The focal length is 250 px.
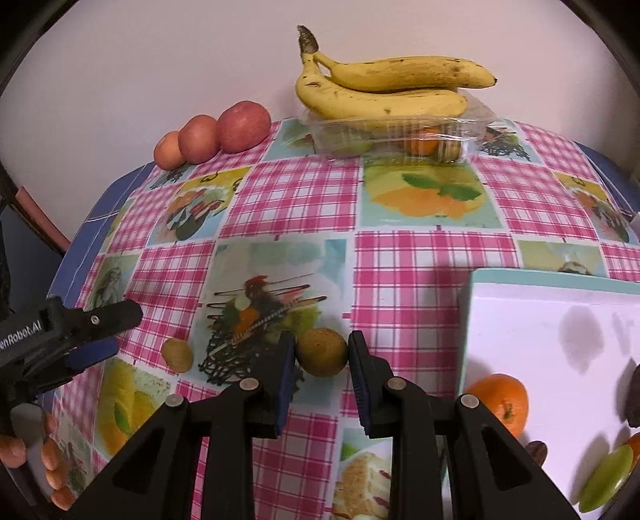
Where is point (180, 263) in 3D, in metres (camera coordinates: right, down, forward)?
(-0.134, -0.011, 0.210)

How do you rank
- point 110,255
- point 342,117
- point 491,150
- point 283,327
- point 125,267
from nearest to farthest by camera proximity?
1. point 283,327
2. point 342,117
3. point 491,150
4. point 125,267
5. point 110,255

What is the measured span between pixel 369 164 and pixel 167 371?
0.257 m

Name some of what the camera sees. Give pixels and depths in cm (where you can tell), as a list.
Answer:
- white tray (532, 320)
- tabletop (296, 196): 21.2 cm
- kiwi (321, 352): 10.6 cm
- green slice (606, 478)

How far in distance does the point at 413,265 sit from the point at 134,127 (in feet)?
1.953

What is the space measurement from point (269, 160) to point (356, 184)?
12.7 cm

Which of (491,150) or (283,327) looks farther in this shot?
(491,150)

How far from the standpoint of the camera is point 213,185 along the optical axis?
26.5 cm

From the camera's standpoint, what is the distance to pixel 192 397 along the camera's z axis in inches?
5.65

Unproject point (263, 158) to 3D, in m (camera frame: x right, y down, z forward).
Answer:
(-0.069, -0.145, 0.277)

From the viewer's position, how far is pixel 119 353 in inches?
6.91

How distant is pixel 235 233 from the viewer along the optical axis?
208mm

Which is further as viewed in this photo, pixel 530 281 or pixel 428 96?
pixel 428 96

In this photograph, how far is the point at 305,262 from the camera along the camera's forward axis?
176mm

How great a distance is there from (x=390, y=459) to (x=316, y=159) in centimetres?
27.4

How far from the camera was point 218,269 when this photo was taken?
0.194 meters

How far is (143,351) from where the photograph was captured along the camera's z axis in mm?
171

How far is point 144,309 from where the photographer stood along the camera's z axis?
0.643 ft
